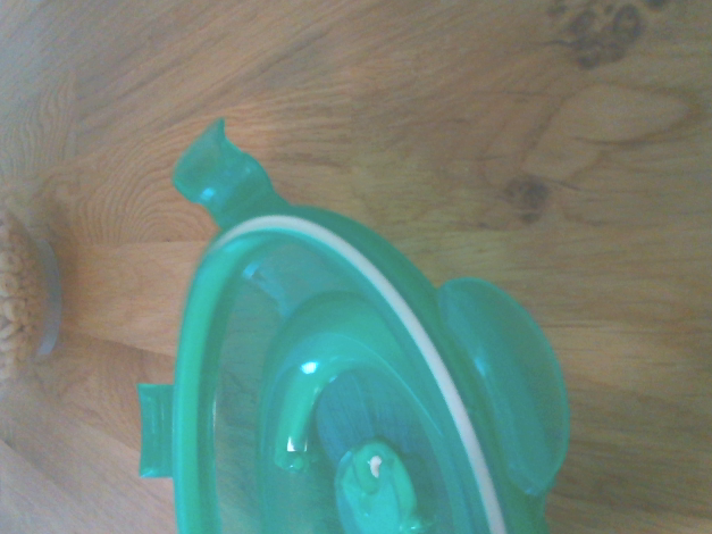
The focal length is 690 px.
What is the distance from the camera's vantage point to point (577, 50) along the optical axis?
14.6 cm

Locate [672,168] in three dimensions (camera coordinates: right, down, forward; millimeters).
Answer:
(60, -19, 131)

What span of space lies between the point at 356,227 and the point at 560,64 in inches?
2.90

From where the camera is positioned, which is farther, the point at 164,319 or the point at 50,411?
the point at 50,411

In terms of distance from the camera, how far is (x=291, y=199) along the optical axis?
0.228m

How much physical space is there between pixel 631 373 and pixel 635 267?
2.1 cm

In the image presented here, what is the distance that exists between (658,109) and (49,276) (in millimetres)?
363

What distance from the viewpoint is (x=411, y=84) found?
0.184m

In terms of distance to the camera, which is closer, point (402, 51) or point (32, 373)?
point (402, 51)

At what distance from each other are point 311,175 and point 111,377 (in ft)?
0.628

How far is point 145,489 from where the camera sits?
32.1 centimetres

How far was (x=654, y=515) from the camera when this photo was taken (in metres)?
0.135

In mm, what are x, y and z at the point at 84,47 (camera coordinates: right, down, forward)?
(-146, -119, 375)

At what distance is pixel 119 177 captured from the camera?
1.113 ft

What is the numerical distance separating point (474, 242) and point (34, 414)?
0.386 m

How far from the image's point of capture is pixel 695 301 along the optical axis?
5.03 inches

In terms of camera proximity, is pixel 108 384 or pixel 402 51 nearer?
pixel 402 51

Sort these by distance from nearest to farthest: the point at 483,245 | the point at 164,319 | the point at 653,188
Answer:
the point at 653,188 → the point at 483,245 → the point at 164,319

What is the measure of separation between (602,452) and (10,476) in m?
0.479

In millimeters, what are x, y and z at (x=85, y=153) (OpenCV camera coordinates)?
(-146, -61, 375)

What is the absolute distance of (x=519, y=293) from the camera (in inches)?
6.20

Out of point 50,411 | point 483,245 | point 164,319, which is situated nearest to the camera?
point 483,245

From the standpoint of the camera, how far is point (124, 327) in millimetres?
338
